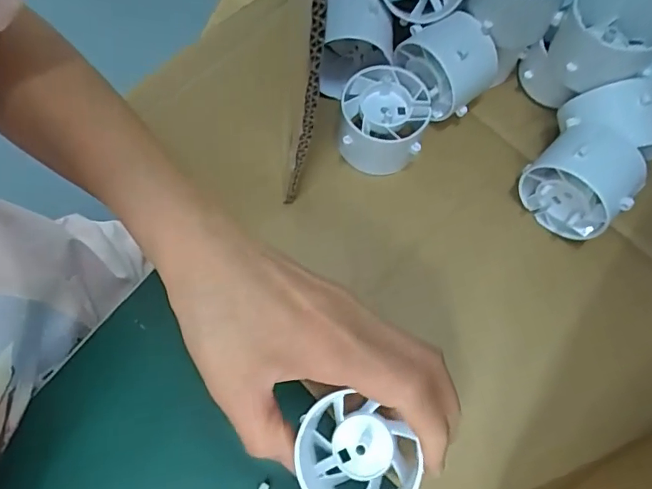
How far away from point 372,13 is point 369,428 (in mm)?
212

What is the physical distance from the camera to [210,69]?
0.986 ft

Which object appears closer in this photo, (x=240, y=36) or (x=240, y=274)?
(x=240, y=274)

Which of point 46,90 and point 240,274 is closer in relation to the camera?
point 240,274

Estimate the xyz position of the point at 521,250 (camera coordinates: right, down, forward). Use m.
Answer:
(0.109, 0.003, 0.273)

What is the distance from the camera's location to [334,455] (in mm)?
213

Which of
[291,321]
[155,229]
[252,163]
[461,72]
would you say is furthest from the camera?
[252,163]

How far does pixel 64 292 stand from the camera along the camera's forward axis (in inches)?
10.12

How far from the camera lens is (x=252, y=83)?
294mm

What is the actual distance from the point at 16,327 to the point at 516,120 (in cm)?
28.5

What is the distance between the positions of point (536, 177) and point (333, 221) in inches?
4.33

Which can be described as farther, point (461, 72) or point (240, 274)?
point (461, 72)

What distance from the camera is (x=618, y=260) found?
0.886ft

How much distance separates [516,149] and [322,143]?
115 mm

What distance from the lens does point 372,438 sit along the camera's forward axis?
21.2 centimetres

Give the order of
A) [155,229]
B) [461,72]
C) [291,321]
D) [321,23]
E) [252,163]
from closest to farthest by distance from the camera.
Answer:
[321,23], [291,321], [155,229], [461,72], [252,163]

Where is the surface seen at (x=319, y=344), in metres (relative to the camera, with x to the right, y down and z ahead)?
(-0.002, 0.037, 0.179)

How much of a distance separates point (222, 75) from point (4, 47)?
0.366 feet

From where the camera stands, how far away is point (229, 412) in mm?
198

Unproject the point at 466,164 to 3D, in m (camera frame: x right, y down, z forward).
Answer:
(0.083, -0.047, 0.285)

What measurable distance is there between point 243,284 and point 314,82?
82 mm

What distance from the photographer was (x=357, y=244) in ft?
0.890

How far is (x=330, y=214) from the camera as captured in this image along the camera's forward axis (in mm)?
279
